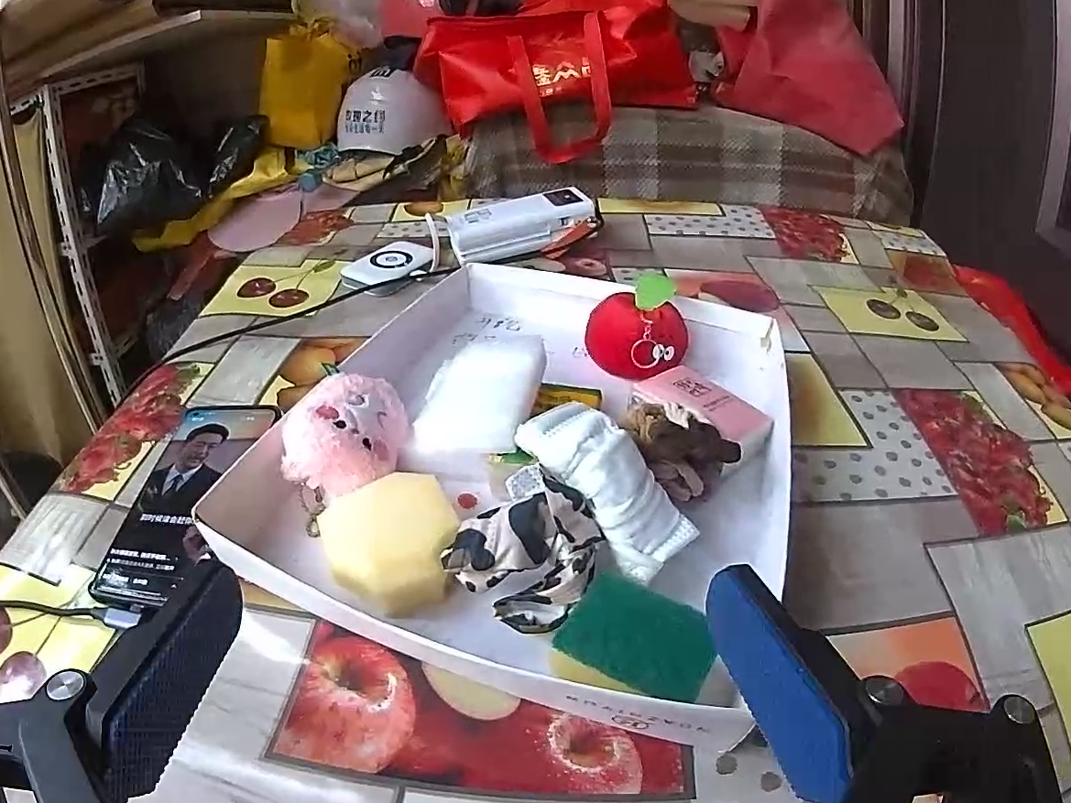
A hand reaching in from which edge of the photo is more likely to knock the pink packet near column 705, row 405, right or left? Answer: right
Which of the green scouring sponge near column 632, row 634 or the white foam block near column 481, row 400 could a straight wire from the camera reach only using the longer length? Answer: the white foam block
Which side of the phone is the inner side, facing the pink plush near column 348, row 432, in the image, left or right? Answer: right
For a person facing the camera, which one is on their right, the pink packet near column 705, row 405 or the white foam block near column 481, row 400? Answer: the white foam block
For a time-of-flight sensor at the lens, would the yellow sponge near column 389, row 542 or the red apple plush near column 637, row 336 return its echo later? Answer the red apple plush near column 637, row 336 or the yellow sponge near column 389, row 542. Answer: the red apple plush
If you packed items into a bag while scanning the picture left to right, would the pink plush near column 348, row 432 go in after the brown scrunchie? Answer: no
